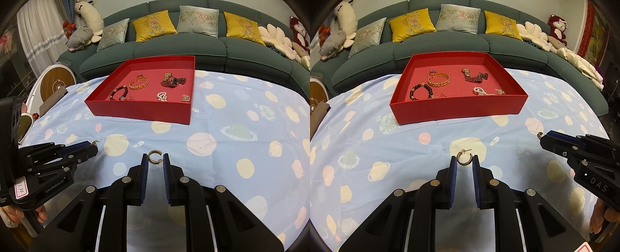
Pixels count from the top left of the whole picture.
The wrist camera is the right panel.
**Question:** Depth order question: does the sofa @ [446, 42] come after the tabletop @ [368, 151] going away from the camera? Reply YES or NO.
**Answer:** YES.

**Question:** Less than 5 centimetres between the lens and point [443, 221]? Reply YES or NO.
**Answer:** NO.

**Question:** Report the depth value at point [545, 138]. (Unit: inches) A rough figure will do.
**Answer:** 5 inches.

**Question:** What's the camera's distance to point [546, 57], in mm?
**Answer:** 846 millimetres.

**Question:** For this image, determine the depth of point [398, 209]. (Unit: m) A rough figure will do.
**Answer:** 0.05 metres.

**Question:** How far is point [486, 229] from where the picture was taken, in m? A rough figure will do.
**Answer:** 0.11 metres.

